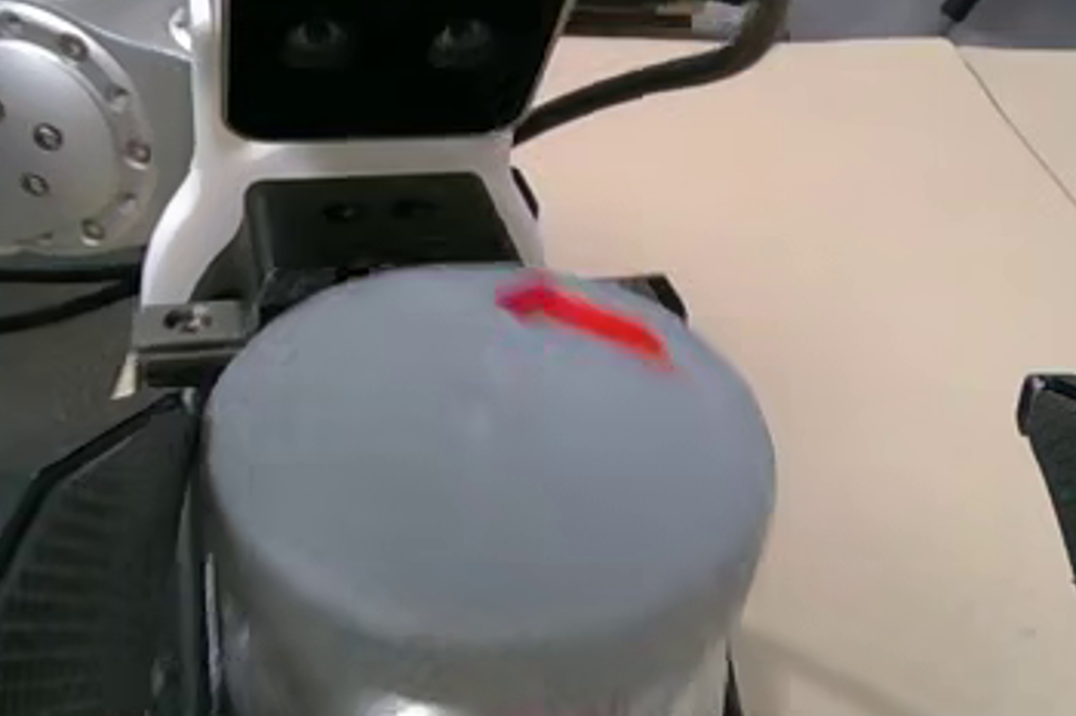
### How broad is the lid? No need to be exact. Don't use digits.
Forty-three millimetres.

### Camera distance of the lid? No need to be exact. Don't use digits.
Ninety millimetres.

